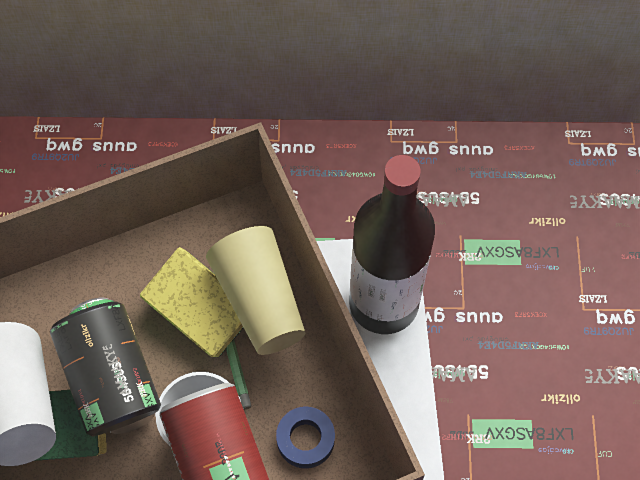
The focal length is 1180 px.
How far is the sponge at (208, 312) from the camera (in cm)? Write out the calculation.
True span: about 10.5 cm
Endpoints: (159, 270), (236, 335)
Span in pixels = sqrt((236 - 159)^2 + (335 - 270)^2) = 101 px
Distance = focal length * true span / span in pixels = 1180 * 10.5 / 101 = 122.7 cm
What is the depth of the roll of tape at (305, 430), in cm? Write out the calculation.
True span: about 6.1 cm
Endpoints: (305, 407), (305, 468)
Span in pixels = 468 - 407 = 61 px
Distance = focal length * true span / span in pixels = 1180 * 6.1 / 61 = 118.0 cm
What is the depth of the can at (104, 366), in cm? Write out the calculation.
True span: about 11.3 cm
Endpoints: (83, 310), (126, 425)
Span in pixels = sqrt((126 - 83)^2 + (425 - 310)^2) = 123 px
Distance = focal length * true span / span in pixels = 1180 * 11.3 / 123 = 108.4 cm
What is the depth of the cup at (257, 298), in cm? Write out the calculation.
True span: about 12.5 cm
Endpoints: (235, 232), (275, 351)
Span in pixels = sqrt((275 - 235)^2 + (351 - 232)^2) = 126 px
Distance = focal length * true span / span in pixels = 1180 * 12.5 / 126 = 117.1 cm
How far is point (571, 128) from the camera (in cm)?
135.9
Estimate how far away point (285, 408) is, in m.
1.22
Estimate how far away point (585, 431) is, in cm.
121.1
